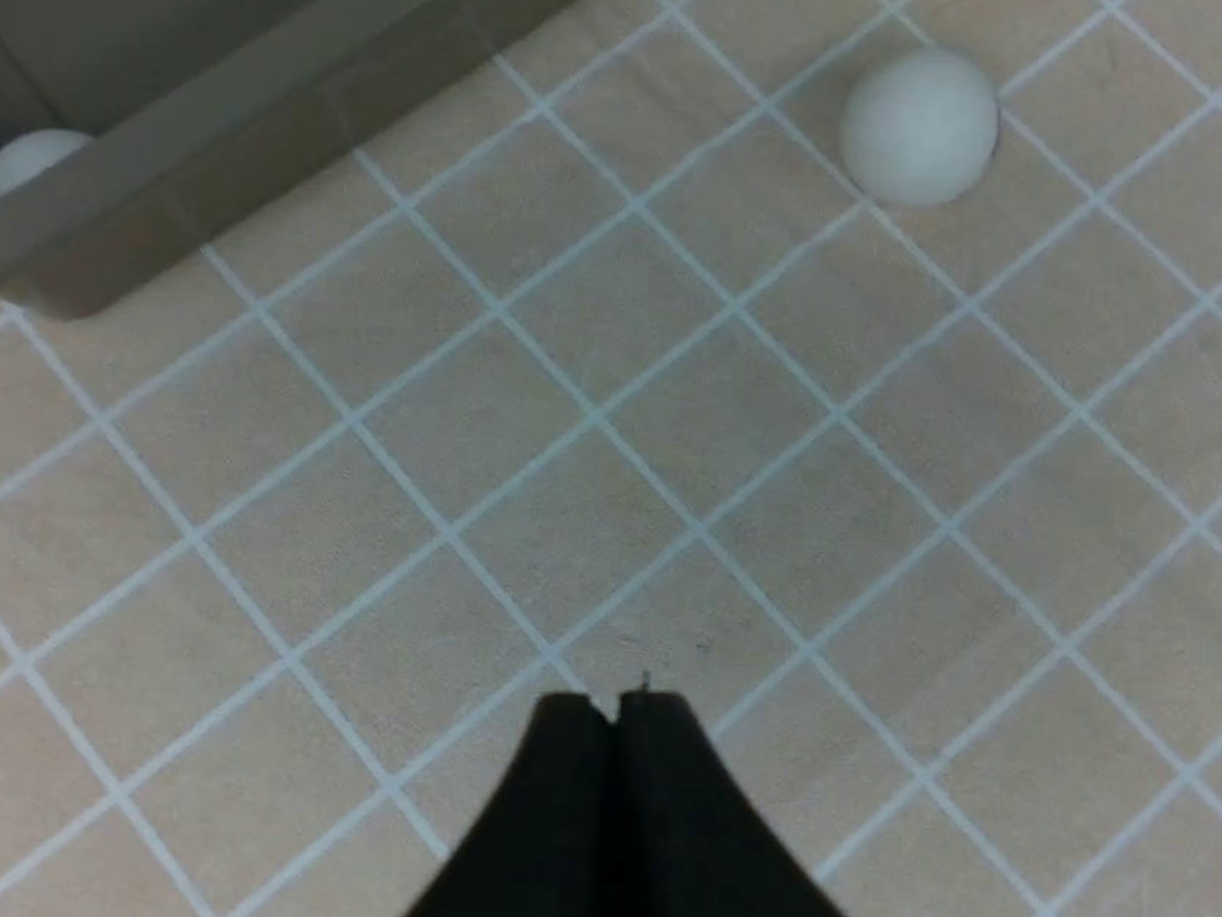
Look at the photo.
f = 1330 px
Judging by the image, how wide do you think the white table tennis ball located at <922, 102> is? I need it in cm. Round it.
4 centimetres, roughly.
What's the depth to the white table tennis ball located at <922, 102>? I need it in cm. Round it.
That's 33 centimetres.
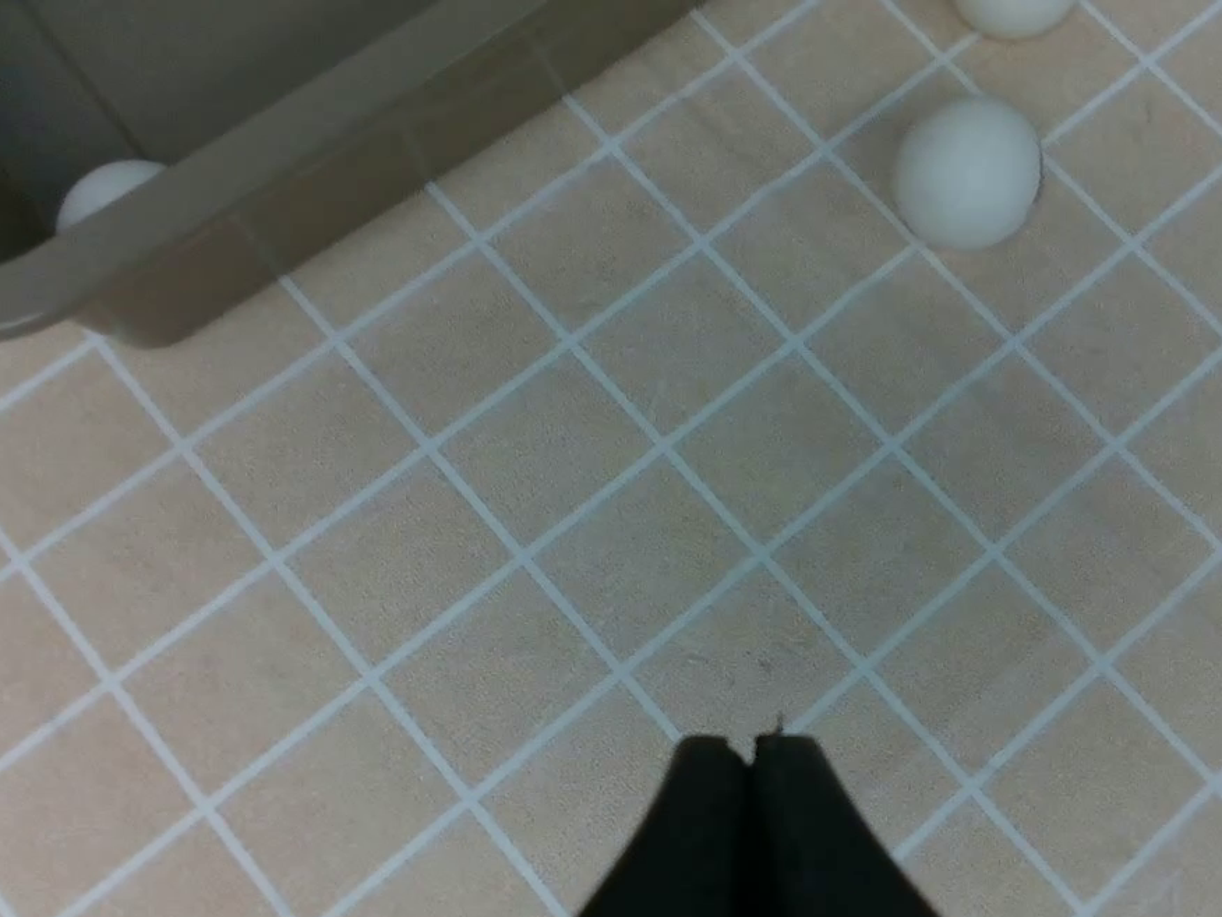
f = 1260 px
What's the depth to the white table tennis ball located at <971, 155>? I need it in cm. Round it.
That's 33 centimetres.
